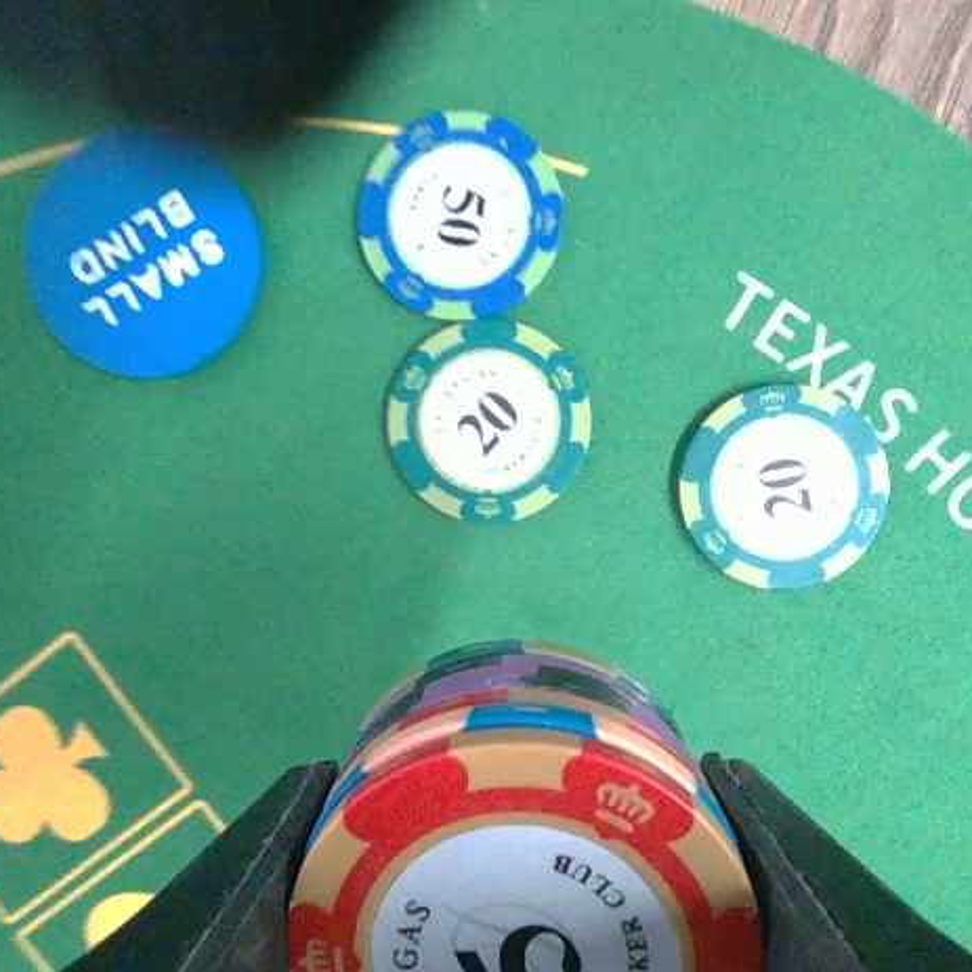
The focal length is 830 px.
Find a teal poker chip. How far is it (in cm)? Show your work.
Position in the image: (786, 473)
Endpoints: (679, 487), (889, 487)
Size in pixels = 889 − 679 = 210 px
Actual size ≈ 4.0 cm
Depth = focal length × actual size / size in pixels = 830 × 4.0 / 210 = 15.8 cm
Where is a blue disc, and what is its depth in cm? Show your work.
Position in the image: (141, 246)
Endpoints: (143, 131), (143, 376)
Size in pixels = 376 − 131 = 245 px
Actual size ≈ 4.9 cm
Depth = focal length × actual size / size in pixels = 830 × 4.9 / 245 = 16.6 cm
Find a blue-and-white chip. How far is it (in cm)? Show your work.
Position in the image: (458, 198)
Endpoints: (460, 112), (460, 320)
Size in pixels = 320 − 112 = 208 px
Actual size ≈ 4.0 cm
Depth = focal length × actual size / size in pixels = 830 × 4.0 / 208 = 16.0 cm
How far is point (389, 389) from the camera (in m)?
0.166
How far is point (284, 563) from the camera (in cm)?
17.1
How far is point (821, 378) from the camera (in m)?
0.160
